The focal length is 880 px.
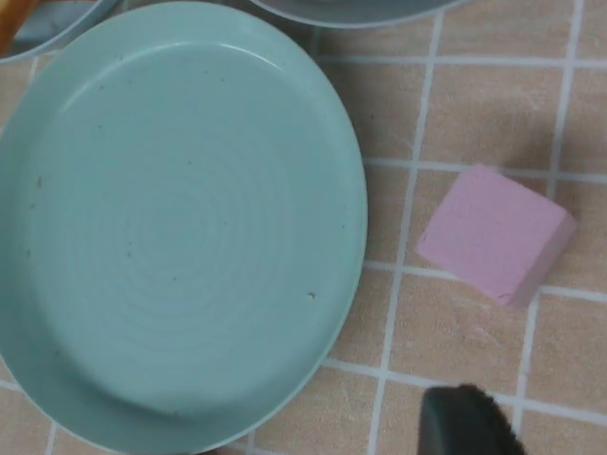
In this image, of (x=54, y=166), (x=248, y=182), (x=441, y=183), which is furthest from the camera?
(x=54, y=166)

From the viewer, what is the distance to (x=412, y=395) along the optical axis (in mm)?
324

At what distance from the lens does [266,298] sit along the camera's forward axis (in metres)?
0.349

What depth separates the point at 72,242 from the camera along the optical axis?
0.390m

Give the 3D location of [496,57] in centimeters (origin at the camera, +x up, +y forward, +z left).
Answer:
(6.1, 33.0, -6.9)

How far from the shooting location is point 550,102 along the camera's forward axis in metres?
0.320

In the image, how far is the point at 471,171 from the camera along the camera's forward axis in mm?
293

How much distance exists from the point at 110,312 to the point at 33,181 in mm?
76

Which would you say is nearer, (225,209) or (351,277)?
(351,277)

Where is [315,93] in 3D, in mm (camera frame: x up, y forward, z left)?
(52, 343, -4)

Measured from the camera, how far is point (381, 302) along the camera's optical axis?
0.333 metres

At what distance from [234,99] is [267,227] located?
0.056 m

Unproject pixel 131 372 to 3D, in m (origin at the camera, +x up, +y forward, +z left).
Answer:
(-0.062, 0.369, 0.073)

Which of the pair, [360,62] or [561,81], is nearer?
[561,81]

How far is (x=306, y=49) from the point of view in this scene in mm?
359

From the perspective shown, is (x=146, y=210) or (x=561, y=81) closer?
(x=561, y=81)

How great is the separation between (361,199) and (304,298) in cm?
4.7

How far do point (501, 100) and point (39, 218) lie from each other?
0.688 ft

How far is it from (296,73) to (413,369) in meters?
0.122

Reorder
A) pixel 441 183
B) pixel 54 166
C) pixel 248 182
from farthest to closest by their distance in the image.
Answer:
pixel 54 166
pixel 248 182
pixel 441 183

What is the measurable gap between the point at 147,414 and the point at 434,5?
0.196 meters

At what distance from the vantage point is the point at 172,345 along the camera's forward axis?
1.190 feet

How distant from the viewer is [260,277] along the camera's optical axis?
13.82 inches
